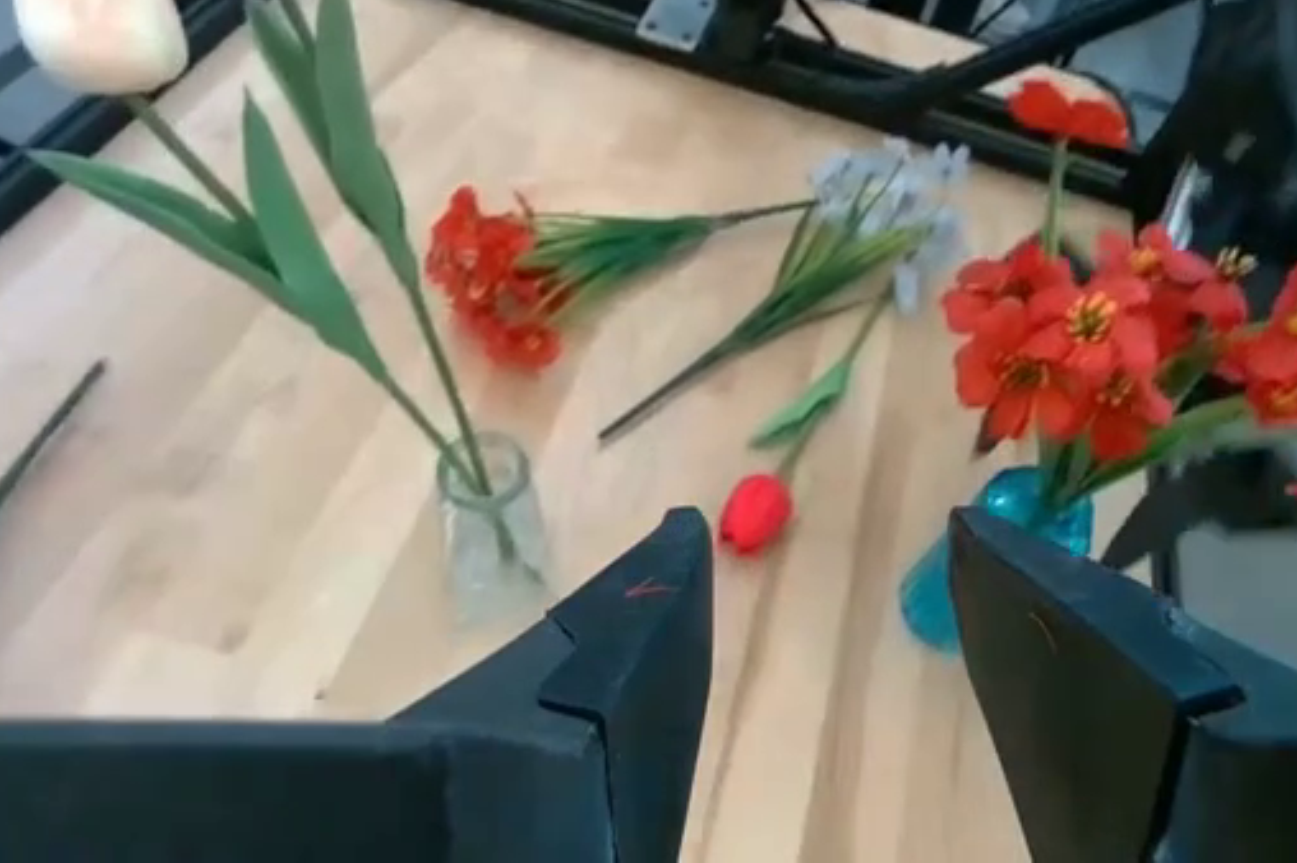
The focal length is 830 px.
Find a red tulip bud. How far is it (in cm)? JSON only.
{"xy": [757, 514], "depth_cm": 45.4}
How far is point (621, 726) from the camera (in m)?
0.063
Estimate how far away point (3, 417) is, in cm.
43.1
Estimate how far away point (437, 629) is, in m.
0.415
